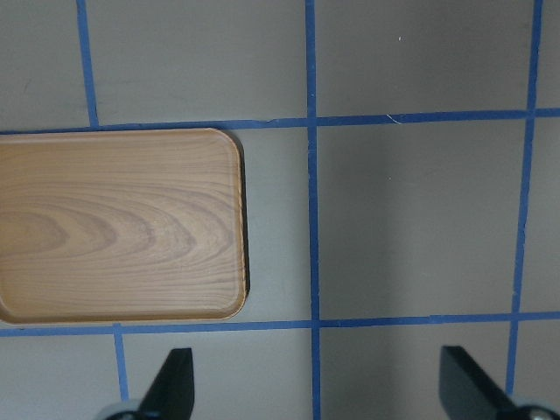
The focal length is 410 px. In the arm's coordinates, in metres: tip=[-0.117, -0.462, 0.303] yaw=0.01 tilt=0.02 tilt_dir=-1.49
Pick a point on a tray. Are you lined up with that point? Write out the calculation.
Tray: pixel (121, 222)
Spot straight below the gripper: (294, 225)
Offset right in the picture ≈ -0.202 m
Offset up in the picture ≈ 0.008 m
Picture right, in the arm's axes = (cos(yaw), sin(yaw)) = (cos(0.01), sin(0.01)) = (1.000, 0.010)
Picture up, in the arm's axes = (-sin(yaw), cos(yaw)) = (-0.010, 1.000)
Move = offset right × picture right + offset up × picture up = -0.202 × (1.000, 0.010) + 0.008 × (-0.010, 1.000) = (-0.202, 0.006) m
Target = tip + move = (-0.117, -0.462) + (-0.202, 0.006) = (-0.319, -0.456) m
Distance to move = √((-0.202)² + 0.006²) = 0.202 m
Lined up (within 0.02 m)? 0.202 ≥ 0.02, so no
